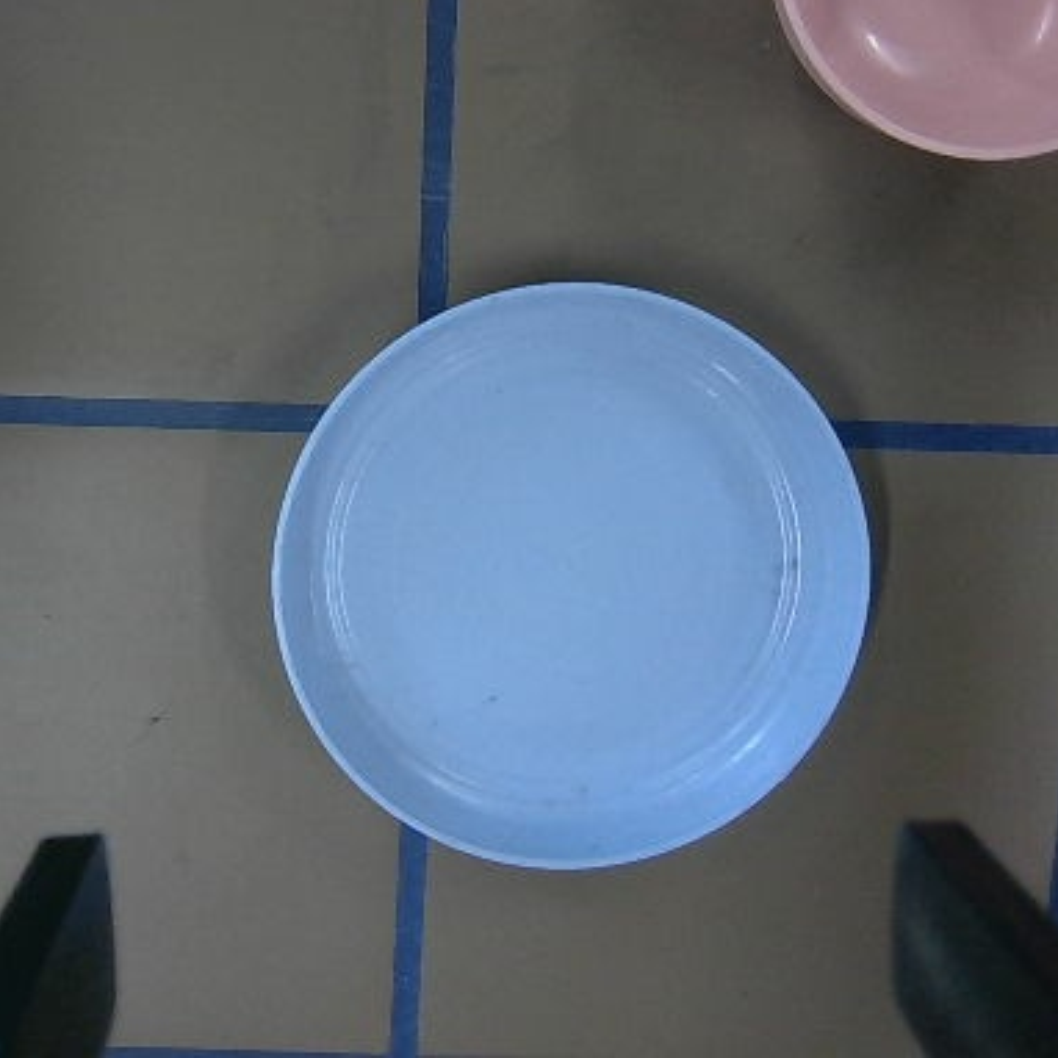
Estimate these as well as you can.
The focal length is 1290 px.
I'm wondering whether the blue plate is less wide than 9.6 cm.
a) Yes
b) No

b

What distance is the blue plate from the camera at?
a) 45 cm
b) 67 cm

a

